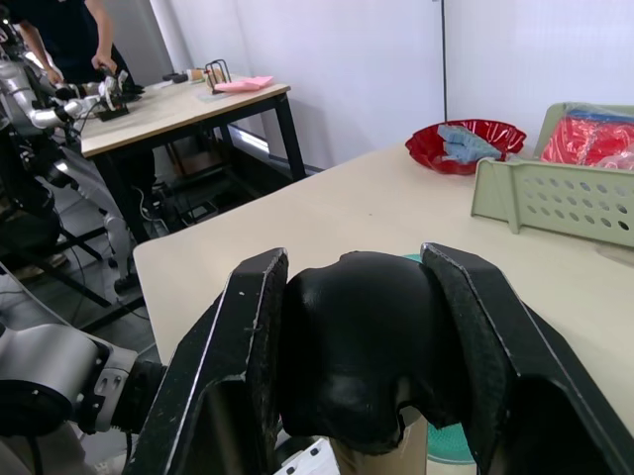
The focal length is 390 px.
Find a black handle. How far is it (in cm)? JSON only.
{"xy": [362, 341], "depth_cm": 7.0}
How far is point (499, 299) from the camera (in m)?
0.07
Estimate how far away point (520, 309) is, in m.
0.07
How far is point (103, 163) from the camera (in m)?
1.31
